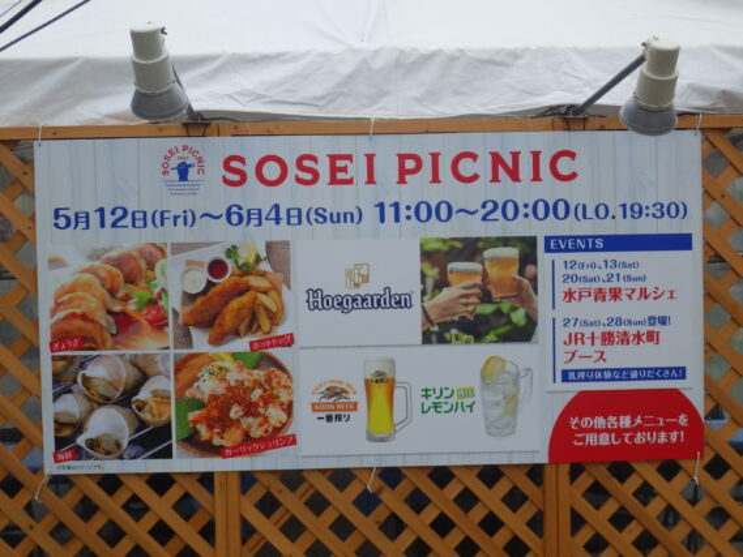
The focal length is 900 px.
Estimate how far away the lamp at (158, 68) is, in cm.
198.0
